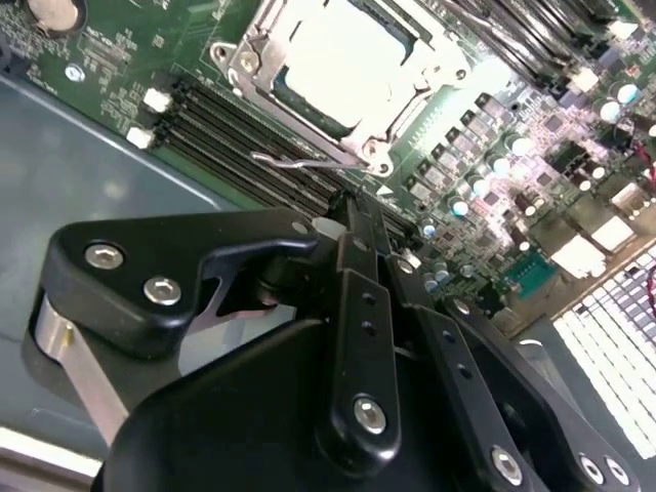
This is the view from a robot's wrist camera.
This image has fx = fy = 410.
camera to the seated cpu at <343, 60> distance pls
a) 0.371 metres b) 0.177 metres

b

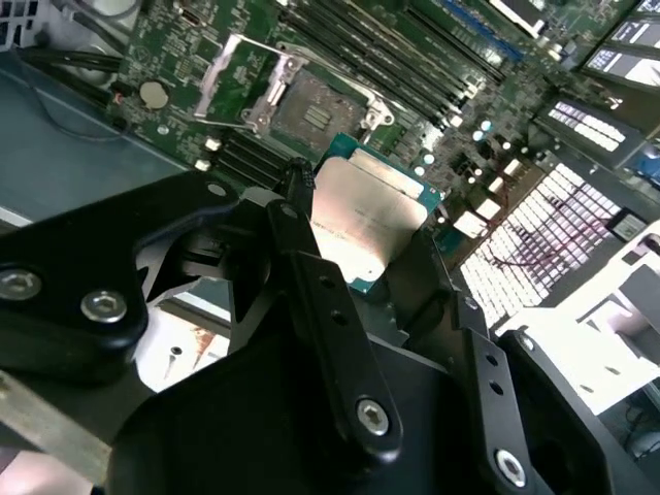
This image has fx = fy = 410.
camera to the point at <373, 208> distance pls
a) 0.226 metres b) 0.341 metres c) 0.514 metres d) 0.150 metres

d

